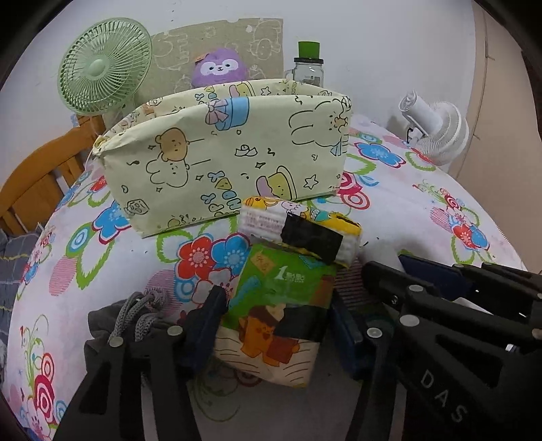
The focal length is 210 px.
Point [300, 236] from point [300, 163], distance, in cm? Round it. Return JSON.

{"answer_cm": 7}

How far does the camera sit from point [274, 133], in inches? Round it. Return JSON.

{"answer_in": 5}

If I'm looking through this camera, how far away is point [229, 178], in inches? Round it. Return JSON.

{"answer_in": 6}

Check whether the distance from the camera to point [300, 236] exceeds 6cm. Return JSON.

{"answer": true}

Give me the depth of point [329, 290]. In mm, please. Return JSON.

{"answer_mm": 105}

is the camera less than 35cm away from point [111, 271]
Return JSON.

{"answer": true}

